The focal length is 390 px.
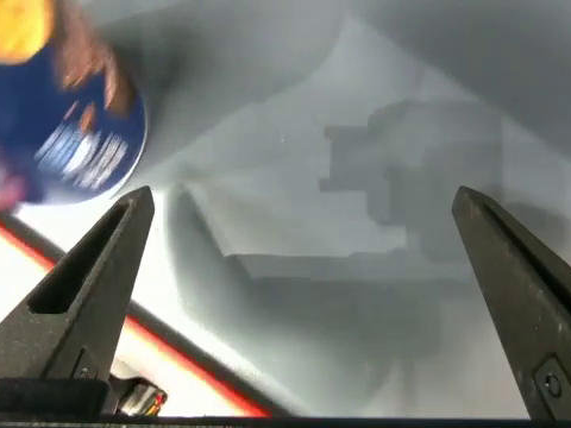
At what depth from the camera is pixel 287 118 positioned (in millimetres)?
143

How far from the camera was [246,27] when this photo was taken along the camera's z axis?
146mm

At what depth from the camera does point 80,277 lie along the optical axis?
3.48 inches

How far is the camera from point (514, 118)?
5.86 inches

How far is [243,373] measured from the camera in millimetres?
140

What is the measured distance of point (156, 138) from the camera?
143mm

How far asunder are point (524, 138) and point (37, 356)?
0.540ft

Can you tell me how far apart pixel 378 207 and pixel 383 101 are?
40 mm

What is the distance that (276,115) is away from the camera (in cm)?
14.2

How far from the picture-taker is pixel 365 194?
142 millimetres

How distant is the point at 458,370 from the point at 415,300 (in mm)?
28

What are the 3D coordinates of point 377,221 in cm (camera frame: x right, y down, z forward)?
(3.2, 0.3, 14.1)

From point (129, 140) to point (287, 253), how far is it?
0.07m

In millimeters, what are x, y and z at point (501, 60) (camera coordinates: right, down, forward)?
(82, -58, 150)

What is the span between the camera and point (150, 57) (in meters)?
0.14

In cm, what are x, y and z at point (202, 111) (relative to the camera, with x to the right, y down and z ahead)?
(-3.1, -3.8, 14.3)

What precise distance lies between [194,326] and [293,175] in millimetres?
66

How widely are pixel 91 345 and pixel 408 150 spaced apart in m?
0.12
